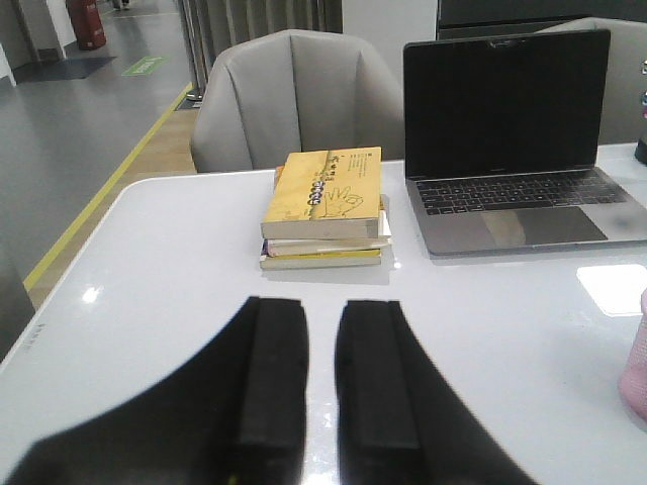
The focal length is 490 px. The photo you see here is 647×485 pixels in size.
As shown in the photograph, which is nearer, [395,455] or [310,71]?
[395,455]

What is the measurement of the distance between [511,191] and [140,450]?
74.0cm

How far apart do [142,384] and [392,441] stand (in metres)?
0.472

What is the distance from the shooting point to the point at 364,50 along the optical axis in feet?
3.612

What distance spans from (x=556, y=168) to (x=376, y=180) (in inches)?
12.65

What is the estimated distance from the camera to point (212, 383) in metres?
0.081

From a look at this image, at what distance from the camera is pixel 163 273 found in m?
0.639

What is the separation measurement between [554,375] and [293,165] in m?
0.445

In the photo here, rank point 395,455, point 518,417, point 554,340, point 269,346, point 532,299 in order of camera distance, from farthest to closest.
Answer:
1. point 532,299
2. point 554,340
3. point 518,417
4. point 269,346
5. point 395,455

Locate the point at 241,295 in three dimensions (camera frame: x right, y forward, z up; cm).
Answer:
(-9.9, 59.2, -9.0)

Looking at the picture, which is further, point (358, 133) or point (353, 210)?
point (358, 133)

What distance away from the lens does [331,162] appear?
2.421 feet

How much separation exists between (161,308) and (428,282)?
314mm

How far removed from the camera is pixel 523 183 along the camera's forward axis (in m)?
0.754

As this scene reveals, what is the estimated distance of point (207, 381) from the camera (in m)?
0.081

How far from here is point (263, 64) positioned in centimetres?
108.8

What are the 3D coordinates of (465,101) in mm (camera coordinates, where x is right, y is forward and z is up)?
(213, 752, 179)

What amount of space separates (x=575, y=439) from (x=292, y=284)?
0.327m

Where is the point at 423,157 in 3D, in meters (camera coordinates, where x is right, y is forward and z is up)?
(0.156, 0.784, 0.099)

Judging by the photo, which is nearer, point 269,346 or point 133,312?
point 269,346

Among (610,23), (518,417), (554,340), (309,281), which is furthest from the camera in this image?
(610,23)

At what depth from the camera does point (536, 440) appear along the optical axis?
0.405m

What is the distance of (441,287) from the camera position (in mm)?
577
